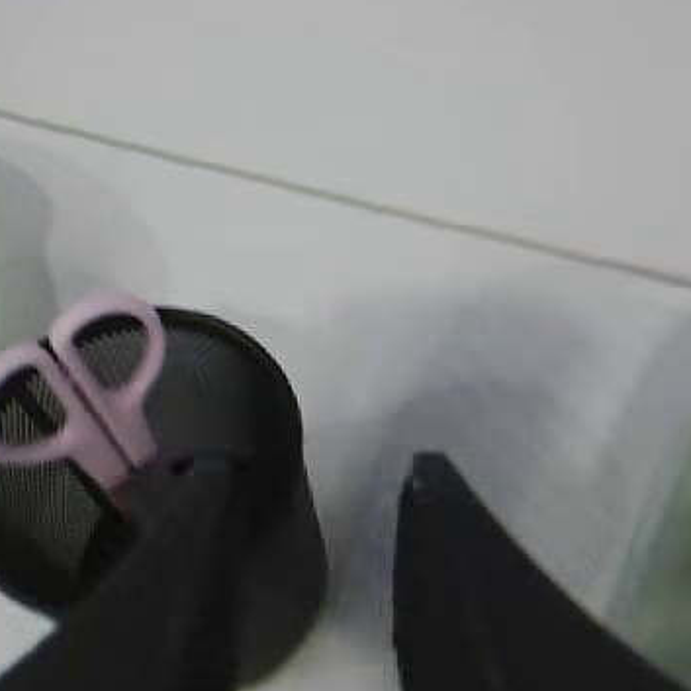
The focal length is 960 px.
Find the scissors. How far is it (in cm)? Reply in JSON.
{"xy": [104, 435], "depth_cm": 24.7}
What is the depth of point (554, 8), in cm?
44.9
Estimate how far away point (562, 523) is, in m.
0.312
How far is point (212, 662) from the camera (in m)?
0.097
